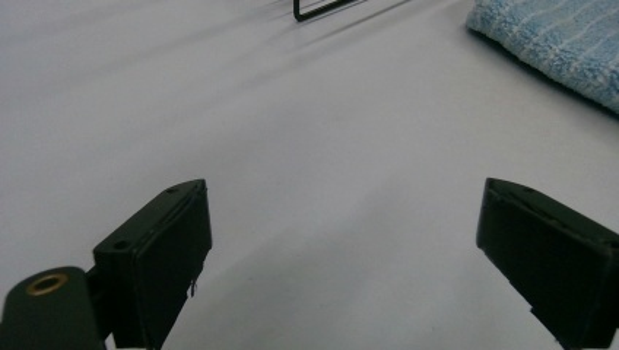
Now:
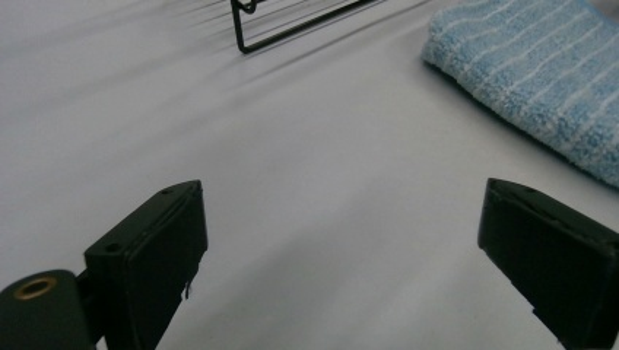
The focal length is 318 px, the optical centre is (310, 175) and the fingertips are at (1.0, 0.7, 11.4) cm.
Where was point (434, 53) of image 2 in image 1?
[481, 18]
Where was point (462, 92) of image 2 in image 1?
[507, 56]
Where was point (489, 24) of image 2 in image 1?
out of view
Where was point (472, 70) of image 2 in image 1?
[521, 31]
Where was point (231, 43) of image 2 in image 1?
[287, 11]
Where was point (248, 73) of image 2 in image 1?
[302, 39]
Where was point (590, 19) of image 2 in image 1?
out of view
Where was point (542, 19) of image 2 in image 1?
out of view
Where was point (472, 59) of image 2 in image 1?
[520, 21]
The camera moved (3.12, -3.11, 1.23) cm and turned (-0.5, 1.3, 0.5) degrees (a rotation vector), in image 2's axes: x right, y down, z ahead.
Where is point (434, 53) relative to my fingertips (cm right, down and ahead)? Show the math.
Same point in image 1: (481, 18)
Lens distortion: small
Corrected for the turn = (481, 18) rotated by (0.5, -1.3, -0.5) degrees = (471, 15)
Shift in y = 15 - 53 = -38 px
Pixels from centre = 15 - 175 = -160 px
Depth = (focal length · move down - pixels from centre · move ahead) / shift = (318 · (-3.11) - (-160) · 1.23) / (-38) = (-988.98 - (-196.8)) / (-38) = -792.18 / (-38) = 20.8 cm
Right of the camera = (x - centre x) · depth / focal length = (434 - 310) · 20.8 / 318 = 8.1 cm
Down from the camera = (y - centre y) · depth / focal length = (53 - 175) · 20.8 / 318 = -8.0 cm
From the fingertips = (right, down, depth) - fingertips = (8.1, -8.0, 20.8) - (1.0, 0.7, 11.4) = (7.1, -8.7, 9.4) cm
If I closed now, would that point be between the fingertips? no
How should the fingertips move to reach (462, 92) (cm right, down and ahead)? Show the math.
Same point in image 1: (507, 56)
Lens distortion: small
Corrected for the turn = (507, 56) rotated by (0.5, -1.3, -0.5) degrees = (497, 53)
Shift in y = 53 - 92 = -39 px
Pixels from centre = 53 - 175 = -122 px
Depth = (focal length · move down - pixels from centre · move ahead) / shift = (318 · (-3.11) - (-122) · 1.23) / (-39) = (-988.98 - (-150.06)) / (-39) = -838.92 / (-39) = 21.5 cm
Right of the camera = (x - centre x) · depth / focal length = (462 - 310) · 21.5 / 318 = 10.3 cm
Down from the camera = (y - centre y) · depth / focal length = (92 - 175) · 21.5 / 318 = -5.6 cm
From the fingertips = (right, down, depth) - fingertips = (10.3, -5.6, 21.5) - (1.0, 0.7, 11.4) = (9.3, -6.3, 10.1) cm
If I closed now, would that point be between the fingertips? no
